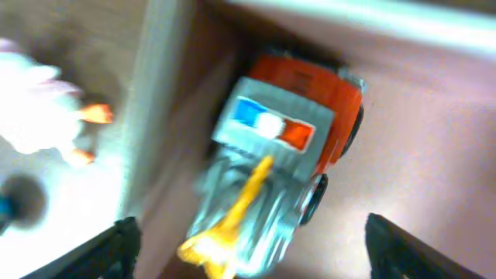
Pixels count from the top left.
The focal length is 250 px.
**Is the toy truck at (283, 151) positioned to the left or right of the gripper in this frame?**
Right!

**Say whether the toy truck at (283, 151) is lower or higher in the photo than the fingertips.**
Higher

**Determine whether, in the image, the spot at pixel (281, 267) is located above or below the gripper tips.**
Below

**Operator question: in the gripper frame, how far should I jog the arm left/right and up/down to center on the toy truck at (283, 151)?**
Right: 1.5 cm and up: 2.6 cm

